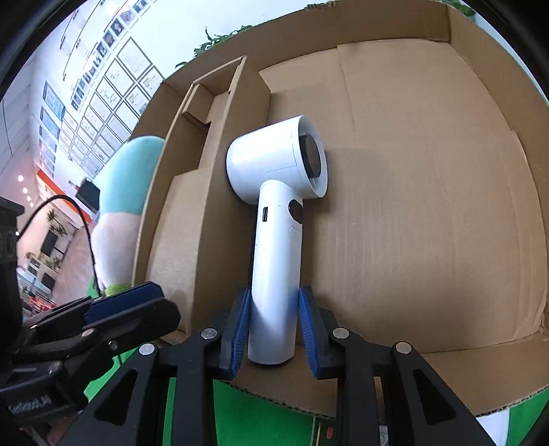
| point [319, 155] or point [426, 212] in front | point [426, 212] |
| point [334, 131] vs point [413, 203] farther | point [334, 131] |
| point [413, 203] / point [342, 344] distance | 10 cm |
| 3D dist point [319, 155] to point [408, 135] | 7 cm |
